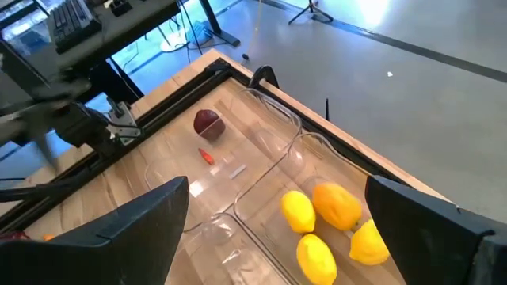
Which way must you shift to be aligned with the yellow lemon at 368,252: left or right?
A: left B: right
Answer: B
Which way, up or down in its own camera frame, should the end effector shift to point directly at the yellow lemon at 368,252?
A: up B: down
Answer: B
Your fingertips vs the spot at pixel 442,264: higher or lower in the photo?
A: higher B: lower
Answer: A
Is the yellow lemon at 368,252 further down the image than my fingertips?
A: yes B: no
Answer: A
